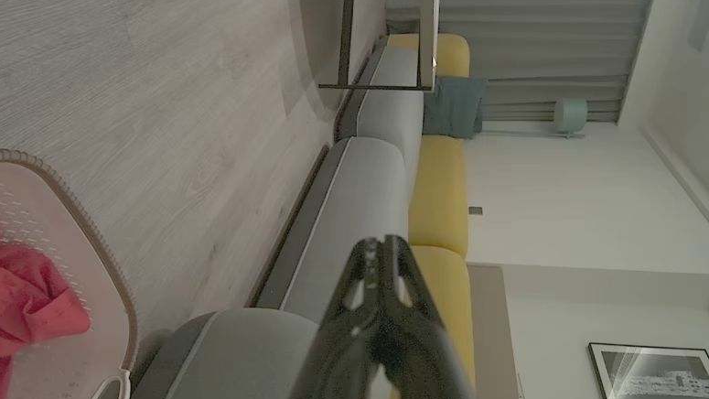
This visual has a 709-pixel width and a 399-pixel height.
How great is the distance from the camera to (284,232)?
149.3cm

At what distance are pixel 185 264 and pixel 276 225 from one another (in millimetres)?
514

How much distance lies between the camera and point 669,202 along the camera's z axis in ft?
10.256

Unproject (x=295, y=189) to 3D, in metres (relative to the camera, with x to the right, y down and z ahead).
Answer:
(-0.206, -0.036, 1.574)

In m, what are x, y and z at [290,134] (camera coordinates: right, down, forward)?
(-0.214, -0.218, 1.516)

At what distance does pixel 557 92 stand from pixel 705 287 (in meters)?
2.205

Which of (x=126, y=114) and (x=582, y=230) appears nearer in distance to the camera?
(x=126, y=114)

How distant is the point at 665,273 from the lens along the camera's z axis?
2.558 m

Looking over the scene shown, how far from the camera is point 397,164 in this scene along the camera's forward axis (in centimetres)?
181.1

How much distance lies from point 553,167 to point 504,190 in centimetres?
61.0

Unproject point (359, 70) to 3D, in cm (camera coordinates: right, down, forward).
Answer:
(2.6, -75.9, 259.7)

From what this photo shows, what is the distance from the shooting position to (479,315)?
2.386 m

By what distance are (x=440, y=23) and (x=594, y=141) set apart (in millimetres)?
1796

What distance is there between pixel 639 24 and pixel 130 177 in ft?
14.362

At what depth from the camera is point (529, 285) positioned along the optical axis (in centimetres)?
275.1

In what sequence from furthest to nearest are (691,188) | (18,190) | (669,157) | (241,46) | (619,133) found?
(619,133), (669,157), (691,188), (241,46), (18,190)

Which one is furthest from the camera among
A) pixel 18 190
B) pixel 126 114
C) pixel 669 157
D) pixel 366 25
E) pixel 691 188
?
pixel 669 157

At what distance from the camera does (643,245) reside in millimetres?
2748

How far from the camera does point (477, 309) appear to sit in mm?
2414

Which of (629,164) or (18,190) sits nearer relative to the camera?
(18,190)

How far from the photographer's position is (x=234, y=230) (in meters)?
1.126

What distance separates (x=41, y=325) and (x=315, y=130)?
1404mm

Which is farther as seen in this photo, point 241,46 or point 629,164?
point 629,164
